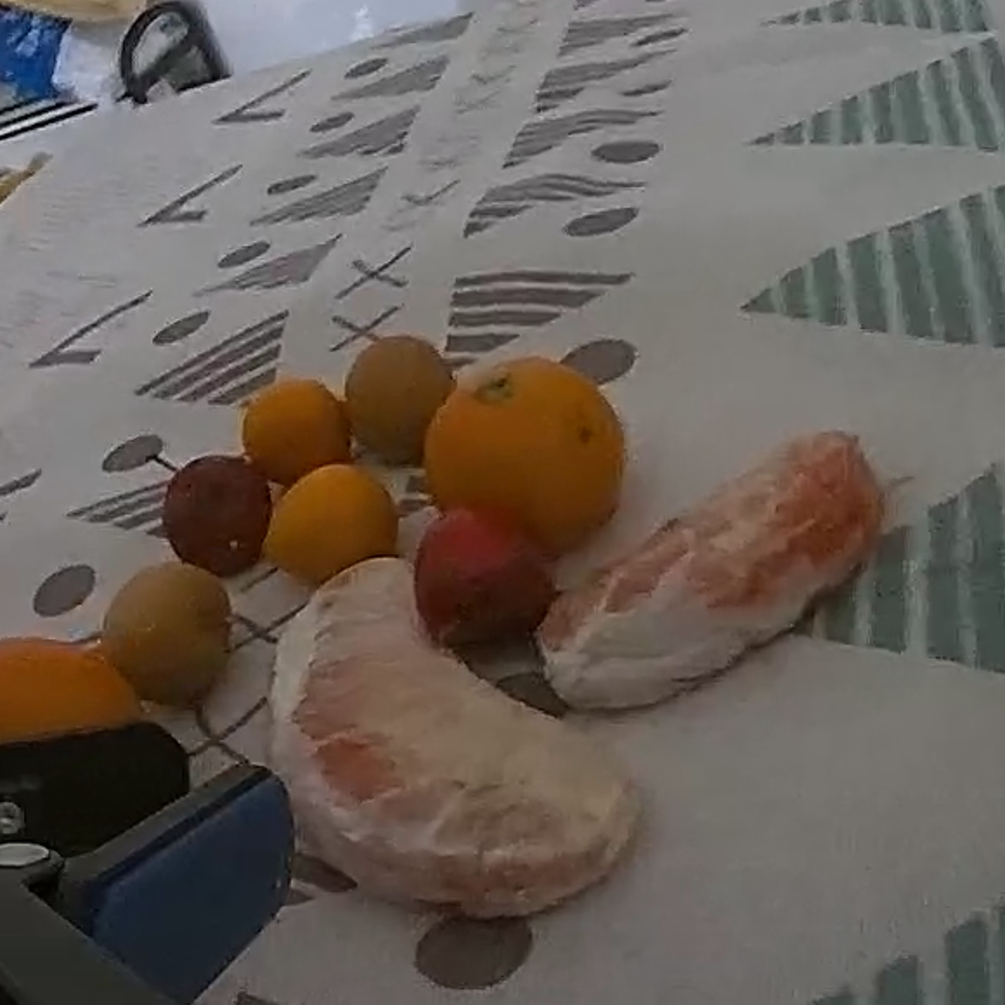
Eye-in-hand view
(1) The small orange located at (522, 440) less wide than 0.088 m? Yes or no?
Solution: yes
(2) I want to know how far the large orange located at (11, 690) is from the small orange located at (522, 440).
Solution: 0.10 m
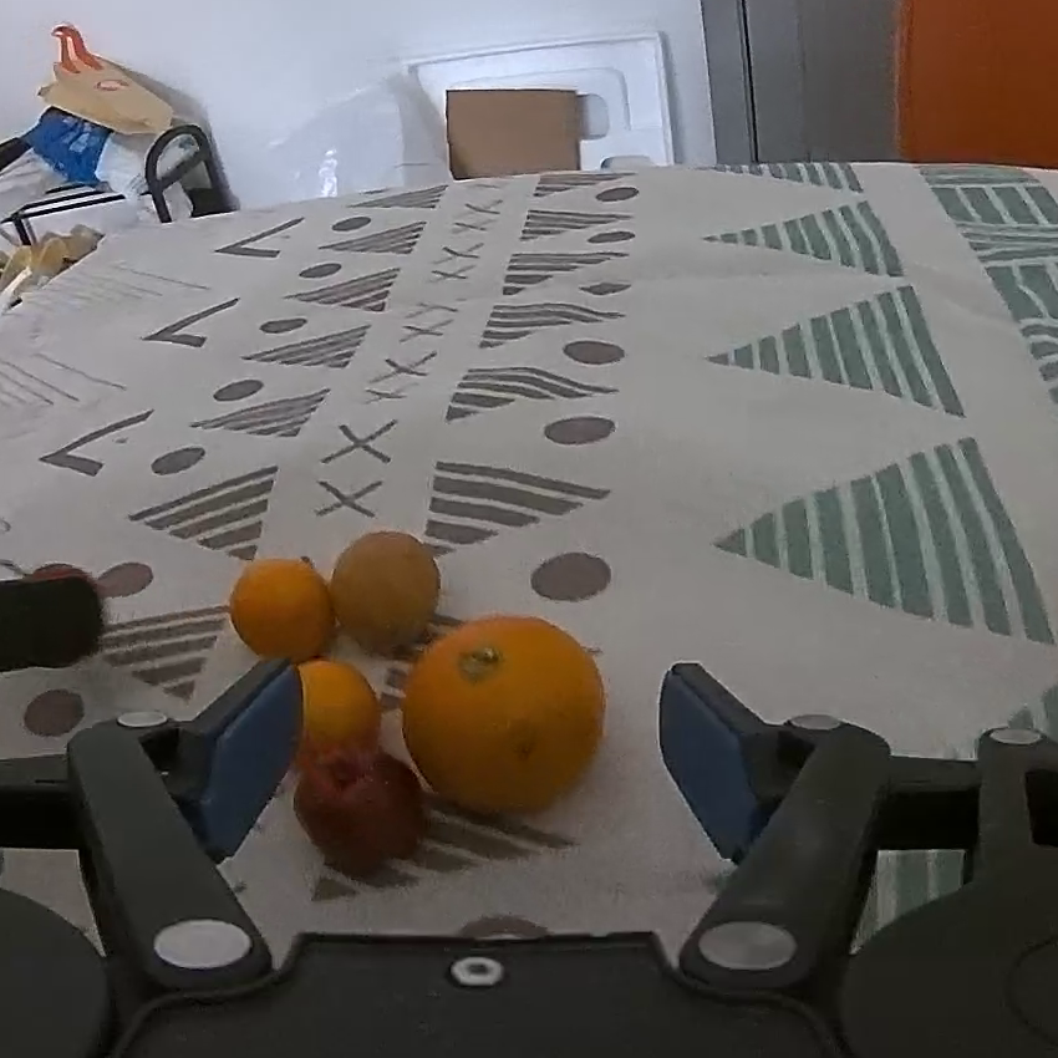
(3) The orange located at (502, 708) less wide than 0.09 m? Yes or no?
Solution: yes
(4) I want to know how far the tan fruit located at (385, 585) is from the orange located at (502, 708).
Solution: 0.05 m
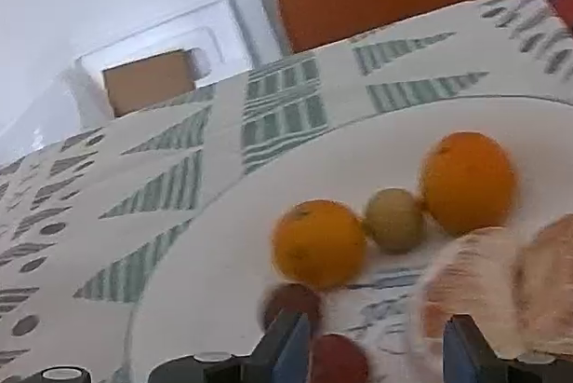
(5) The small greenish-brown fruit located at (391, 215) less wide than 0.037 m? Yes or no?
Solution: yes
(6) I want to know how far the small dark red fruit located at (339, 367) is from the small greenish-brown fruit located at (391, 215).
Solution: 0.08 m
